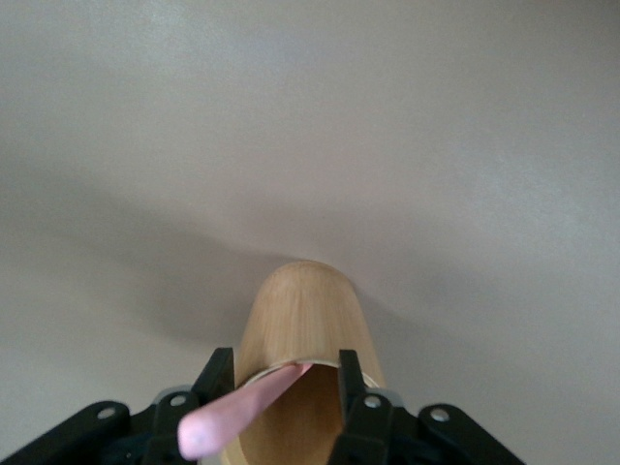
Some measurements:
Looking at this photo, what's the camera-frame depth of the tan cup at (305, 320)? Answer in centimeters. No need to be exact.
19 cm
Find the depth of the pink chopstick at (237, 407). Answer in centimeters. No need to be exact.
12 cm
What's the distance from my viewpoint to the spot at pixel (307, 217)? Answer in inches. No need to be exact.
11 in
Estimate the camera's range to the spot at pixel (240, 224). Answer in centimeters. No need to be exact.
27 cm
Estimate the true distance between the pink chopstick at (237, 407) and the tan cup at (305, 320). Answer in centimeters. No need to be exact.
8 cm
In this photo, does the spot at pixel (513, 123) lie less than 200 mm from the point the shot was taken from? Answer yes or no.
no
